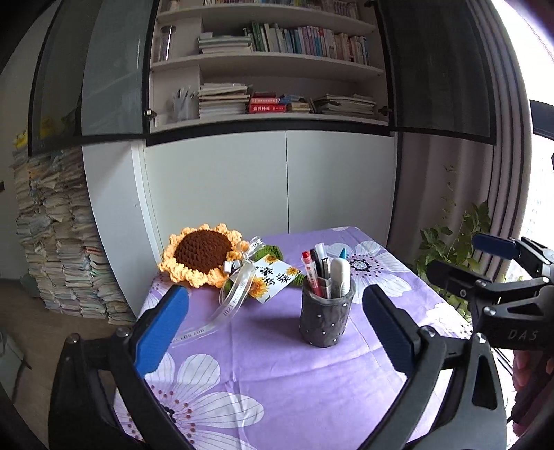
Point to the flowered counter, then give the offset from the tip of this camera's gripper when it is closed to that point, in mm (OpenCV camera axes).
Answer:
(277, 381), offset (0, 164, 90)

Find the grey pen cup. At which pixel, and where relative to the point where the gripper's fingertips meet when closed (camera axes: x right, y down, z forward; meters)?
(326,320), offset (0.062, 0.085, 0.115)

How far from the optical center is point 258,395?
7.88 inches

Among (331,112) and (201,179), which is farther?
(331,112)

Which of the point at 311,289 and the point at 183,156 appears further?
the point at 183,156

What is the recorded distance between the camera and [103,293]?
2.528 feet

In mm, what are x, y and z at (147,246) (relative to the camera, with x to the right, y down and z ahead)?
(-479, 73, 675)

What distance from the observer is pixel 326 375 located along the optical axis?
0.733 ft

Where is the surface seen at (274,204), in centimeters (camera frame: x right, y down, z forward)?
(-1.2, -8.3, 79.9)

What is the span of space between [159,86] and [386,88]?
3.177 ft

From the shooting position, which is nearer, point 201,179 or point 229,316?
point 229,316

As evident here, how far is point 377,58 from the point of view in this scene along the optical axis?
2.290ft

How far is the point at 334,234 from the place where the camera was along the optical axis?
2.010 ft

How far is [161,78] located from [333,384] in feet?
3.29

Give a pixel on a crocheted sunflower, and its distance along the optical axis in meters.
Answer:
[203, 254], 0.407 meters

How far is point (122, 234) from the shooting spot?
0.63 m

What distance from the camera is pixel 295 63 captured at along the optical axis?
0.69 metres

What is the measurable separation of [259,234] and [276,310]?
50.4 centimetres

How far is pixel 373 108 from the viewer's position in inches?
33.54

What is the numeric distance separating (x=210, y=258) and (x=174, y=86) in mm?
688
